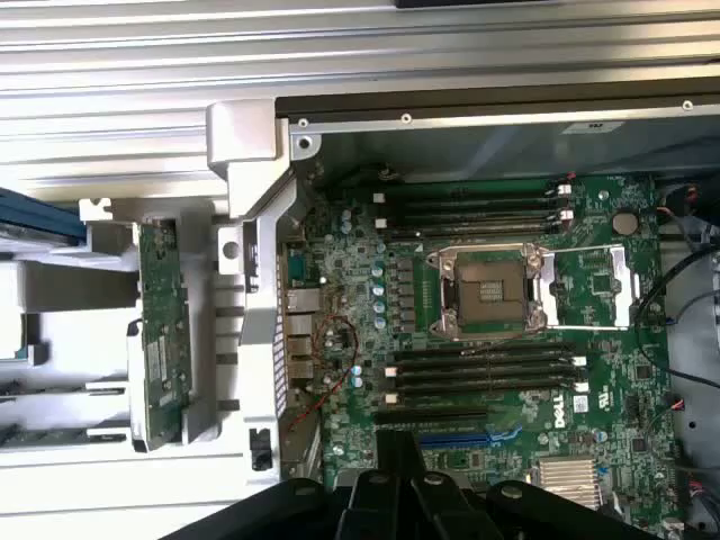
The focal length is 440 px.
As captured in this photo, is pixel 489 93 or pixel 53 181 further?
pixel 53 181

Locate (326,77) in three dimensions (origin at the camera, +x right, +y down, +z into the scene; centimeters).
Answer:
(-2.9, -17.5, 39.0)

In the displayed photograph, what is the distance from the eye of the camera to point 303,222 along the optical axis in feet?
1.13

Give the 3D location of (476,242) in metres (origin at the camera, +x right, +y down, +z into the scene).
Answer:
(0.097, -0.027, 0.364)

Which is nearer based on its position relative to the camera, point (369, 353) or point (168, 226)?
point (168, 226)

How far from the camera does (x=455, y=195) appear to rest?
365 mm

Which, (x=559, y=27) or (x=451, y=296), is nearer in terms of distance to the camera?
(x=451, y=296)

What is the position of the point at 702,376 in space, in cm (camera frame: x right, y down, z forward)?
(28.4, 8.4, 36.2)

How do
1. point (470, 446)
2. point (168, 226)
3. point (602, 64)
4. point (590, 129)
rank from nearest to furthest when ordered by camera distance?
point (590, 129)
point (168, 226)
point (470, 446)
point (602, 64)

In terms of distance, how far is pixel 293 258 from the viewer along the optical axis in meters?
0.36

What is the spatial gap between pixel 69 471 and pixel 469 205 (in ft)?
1.34

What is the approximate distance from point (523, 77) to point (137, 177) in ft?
1.16

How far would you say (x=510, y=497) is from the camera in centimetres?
9.9

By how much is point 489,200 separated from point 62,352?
0.38m

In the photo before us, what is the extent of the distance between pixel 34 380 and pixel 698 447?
1.835 ft

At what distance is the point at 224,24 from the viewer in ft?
1.29

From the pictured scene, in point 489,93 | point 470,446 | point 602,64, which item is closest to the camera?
point 489,93

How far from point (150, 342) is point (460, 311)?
0.23m

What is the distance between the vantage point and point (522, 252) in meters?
0.36

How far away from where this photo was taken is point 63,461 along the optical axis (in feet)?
1.23

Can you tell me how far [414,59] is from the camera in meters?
0.39

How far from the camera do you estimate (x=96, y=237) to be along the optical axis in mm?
343

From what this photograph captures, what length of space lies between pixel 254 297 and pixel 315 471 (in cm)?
15.5
